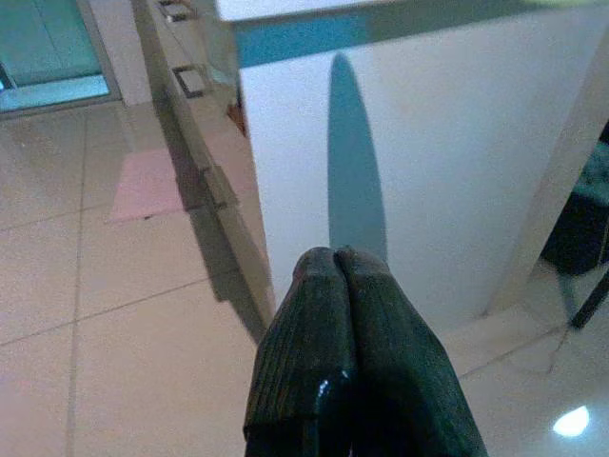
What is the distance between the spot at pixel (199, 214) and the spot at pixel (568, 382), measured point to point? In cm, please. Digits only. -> 109.6
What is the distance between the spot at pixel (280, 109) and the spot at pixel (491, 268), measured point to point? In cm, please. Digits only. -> 69.3
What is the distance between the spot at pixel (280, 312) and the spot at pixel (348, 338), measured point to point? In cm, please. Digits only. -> 1.5
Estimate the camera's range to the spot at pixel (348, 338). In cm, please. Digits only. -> 6.3
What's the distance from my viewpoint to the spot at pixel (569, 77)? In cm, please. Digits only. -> 60.6
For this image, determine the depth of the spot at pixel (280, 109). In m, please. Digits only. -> 0.433
